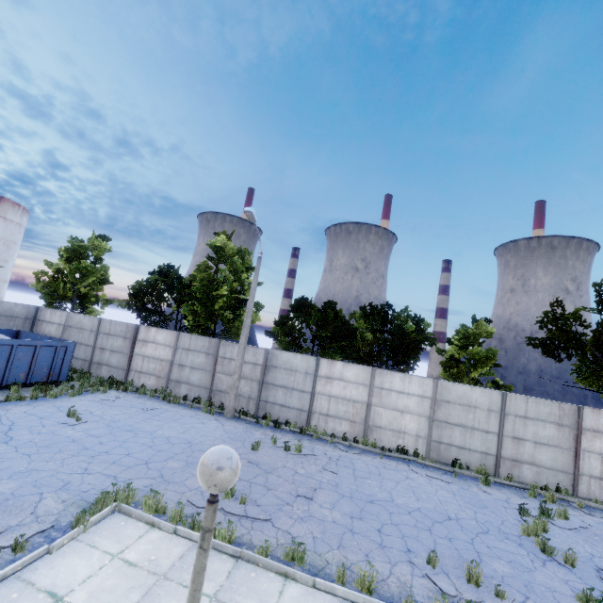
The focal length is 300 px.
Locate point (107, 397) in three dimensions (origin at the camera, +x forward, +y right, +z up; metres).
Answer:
(15.32, -9.84, -4.86)

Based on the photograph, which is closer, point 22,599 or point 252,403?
point 22,599

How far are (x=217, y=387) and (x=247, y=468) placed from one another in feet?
25.2

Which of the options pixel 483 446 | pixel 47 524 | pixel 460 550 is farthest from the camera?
pixel 483 446

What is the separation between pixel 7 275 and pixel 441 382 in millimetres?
59455

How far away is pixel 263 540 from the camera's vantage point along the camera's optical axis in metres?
6.60

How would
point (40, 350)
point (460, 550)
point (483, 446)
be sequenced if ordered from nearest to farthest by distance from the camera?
point (460, 550)
point (483, 446)
point (40, 350)

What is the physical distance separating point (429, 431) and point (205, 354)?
12.5 meters

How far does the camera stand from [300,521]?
7531 mm

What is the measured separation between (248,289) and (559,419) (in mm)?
17551

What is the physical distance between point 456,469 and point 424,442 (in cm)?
162

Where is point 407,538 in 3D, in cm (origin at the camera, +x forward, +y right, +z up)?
(760, 267, -597)

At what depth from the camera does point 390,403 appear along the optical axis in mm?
14867

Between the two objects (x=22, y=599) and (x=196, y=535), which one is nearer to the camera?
(x=22, y=599)

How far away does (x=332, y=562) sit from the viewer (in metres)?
6.27

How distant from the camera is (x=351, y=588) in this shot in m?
5.69

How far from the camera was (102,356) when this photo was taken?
19156 mm

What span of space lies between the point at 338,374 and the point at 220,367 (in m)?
6.65

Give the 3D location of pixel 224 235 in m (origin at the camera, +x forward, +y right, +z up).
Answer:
(21.47, -5.47, 4.73)

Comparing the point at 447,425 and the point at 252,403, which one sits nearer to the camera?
the point at 447,425

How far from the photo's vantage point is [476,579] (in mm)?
6312

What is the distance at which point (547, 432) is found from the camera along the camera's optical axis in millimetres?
13125

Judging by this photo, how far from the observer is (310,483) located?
31.7ft
